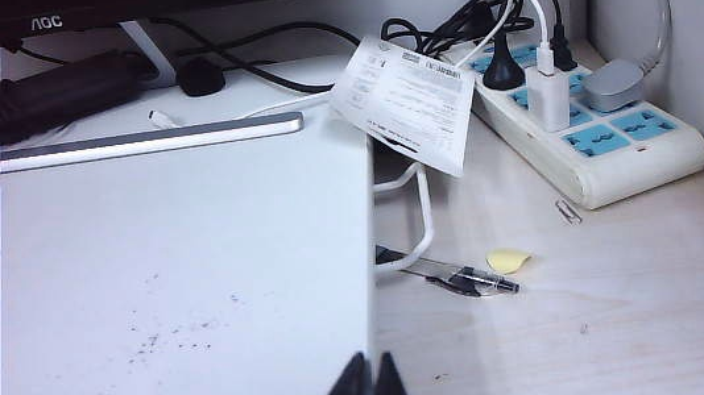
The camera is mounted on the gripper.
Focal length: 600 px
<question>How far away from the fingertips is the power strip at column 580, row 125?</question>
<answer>Estimated at 360 mm.</answer>
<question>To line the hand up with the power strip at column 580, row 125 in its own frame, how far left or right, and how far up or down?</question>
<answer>Move 112 mm right and 142 mm down.</answer>
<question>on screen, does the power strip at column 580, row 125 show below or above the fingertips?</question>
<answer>In the photo, the power strip at column 580, row 125 is above the fingertips.</answer>
